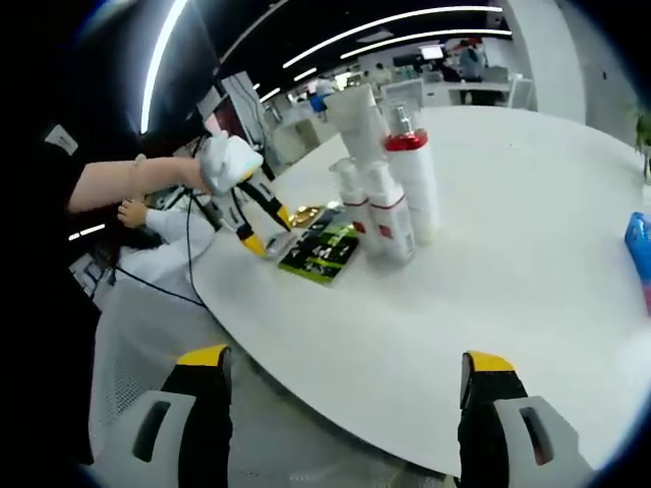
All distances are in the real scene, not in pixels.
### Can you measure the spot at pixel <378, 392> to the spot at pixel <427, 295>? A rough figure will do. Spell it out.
four inches

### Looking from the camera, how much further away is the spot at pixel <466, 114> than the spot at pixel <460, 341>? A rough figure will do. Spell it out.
eighteen inches

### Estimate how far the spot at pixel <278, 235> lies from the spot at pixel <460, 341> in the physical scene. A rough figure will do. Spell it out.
fourteen inches

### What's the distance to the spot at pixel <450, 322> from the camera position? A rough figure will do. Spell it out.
seven inches

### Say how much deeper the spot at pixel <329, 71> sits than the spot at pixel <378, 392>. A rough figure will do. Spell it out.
one hundred thirty-seven inches

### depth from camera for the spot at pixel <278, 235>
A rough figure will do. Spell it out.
sixteen inches

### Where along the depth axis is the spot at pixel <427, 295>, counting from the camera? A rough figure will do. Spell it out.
eight inches

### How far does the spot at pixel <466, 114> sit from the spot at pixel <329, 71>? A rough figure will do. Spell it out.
one hundred eighty-seven inches

